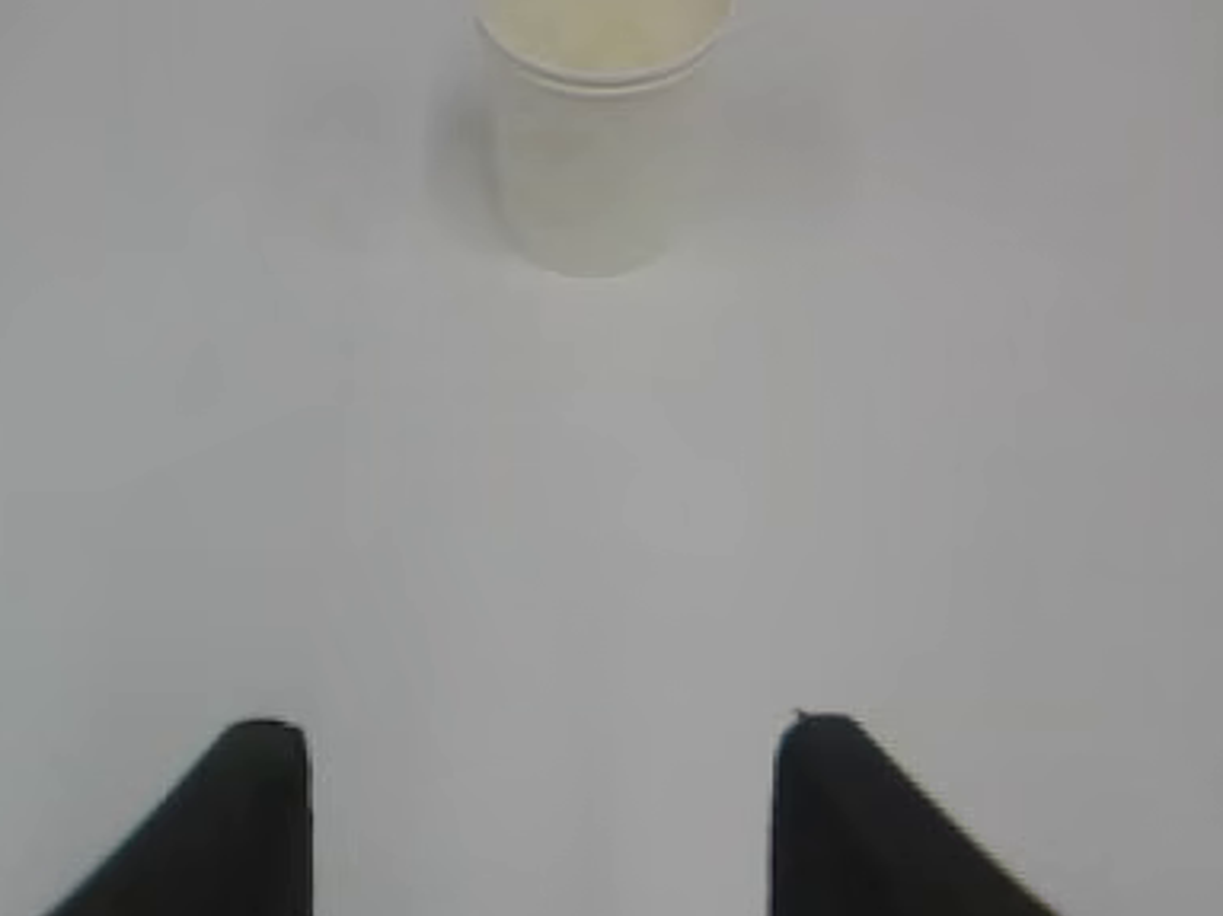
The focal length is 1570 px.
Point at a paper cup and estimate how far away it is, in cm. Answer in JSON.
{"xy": [601, 11], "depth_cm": 45.2}
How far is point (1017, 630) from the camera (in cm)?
40.0
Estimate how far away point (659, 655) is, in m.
0.39
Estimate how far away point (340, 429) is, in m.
0.44
